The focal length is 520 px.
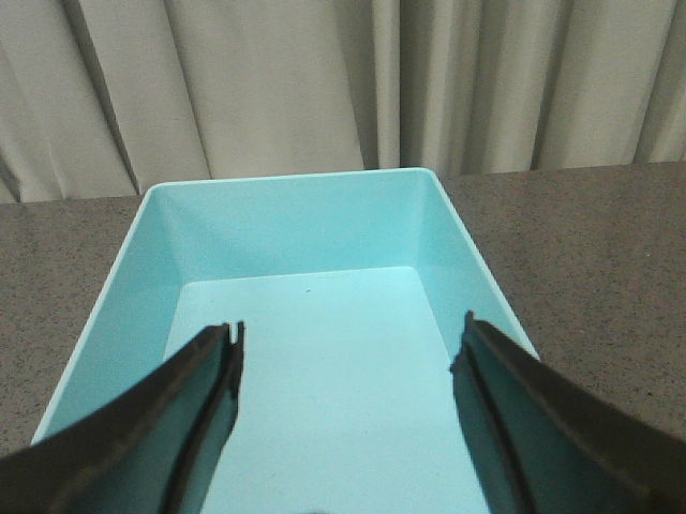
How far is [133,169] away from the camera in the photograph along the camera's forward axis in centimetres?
62.6

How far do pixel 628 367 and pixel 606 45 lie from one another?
0.383m

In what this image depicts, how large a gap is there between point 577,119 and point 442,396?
0.436m

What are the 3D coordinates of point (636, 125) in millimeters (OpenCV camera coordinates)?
(359, -132, 651)

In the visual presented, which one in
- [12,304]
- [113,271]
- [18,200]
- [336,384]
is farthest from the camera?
[18,200]

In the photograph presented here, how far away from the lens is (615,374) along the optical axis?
1.277 ft

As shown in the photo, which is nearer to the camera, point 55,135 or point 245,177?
point 55,135

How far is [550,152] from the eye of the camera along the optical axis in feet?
2.270

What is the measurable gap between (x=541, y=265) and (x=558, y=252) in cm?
3.3

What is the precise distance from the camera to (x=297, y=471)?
12.84 inches

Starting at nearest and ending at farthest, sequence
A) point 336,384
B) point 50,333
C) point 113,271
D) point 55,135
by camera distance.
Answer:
point 113,271 → point 336,384 → point 50,333 → point 55,135

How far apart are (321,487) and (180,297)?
0.221m

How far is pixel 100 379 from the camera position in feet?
0.969

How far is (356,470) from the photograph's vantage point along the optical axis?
32.6cm

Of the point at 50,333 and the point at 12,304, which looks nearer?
the point at 50,333

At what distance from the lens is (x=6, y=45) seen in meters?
0.522

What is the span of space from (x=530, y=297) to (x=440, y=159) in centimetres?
24.8

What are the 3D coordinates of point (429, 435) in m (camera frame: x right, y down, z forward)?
(0.056, 0.133, 0.346)

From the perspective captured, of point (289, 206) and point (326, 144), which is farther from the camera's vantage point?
point (326, 144)

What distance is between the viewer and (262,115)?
605mm

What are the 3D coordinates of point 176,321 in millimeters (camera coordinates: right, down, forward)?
(-140, 74, 441)

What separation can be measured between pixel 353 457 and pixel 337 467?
0.012m

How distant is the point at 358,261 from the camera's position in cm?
49.1
